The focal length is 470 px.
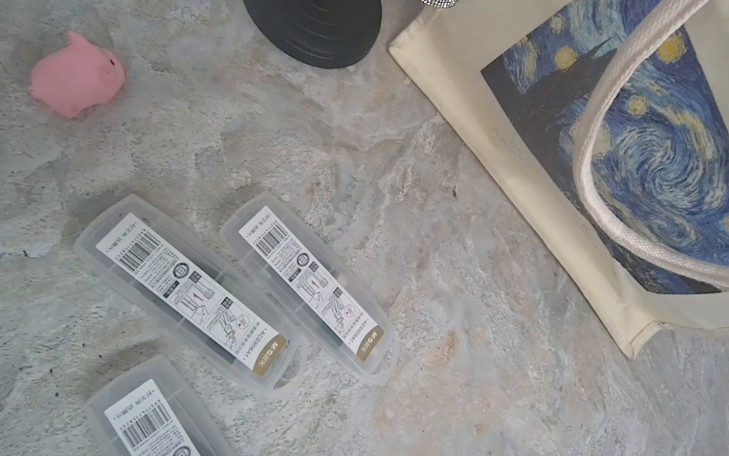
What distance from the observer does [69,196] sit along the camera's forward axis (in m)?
0.275

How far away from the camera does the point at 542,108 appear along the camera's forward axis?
317 mm

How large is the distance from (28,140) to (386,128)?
8.79 inches

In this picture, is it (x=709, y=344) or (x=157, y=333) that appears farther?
(x=709, y=344)

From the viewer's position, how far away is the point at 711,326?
0.358 meters

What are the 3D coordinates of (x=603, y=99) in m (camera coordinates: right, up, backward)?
(0.127, 0.064, -0.237)

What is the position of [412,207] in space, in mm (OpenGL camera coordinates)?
(38, 15, -366)

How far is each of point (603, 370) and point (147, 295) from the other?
1.214ft

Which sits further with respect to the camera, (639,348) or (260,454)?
(639,348)

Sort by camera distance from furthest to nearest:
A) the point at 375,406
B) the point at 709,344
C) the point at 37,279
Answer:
the point at 709,344 → the point at 375,406 → the point at 37,279

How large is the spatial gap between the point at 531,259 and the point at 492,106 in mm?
133

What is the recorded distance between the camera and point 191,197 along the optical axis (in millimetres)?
302

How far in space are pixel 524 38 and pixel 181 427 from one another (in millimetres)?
295

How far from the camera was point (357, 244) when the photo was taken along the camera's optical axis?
0.340 m

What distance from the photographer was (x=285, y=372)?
0.296 m

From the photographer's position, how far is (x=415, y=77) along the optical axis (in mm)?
390

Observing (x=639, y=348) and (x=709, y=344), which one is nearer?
(x=639, y=348)

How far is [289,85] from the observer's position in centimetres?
34.7

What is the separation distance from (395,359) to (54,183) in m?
0.222

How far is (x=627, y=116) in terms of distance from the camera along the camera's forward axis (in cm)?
27.1

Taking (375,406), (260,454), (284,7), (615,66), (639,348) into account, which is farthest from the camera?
(639,348)

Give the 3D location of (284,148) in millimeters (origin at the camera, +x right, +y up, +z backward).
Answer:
(-54, 52, -333)
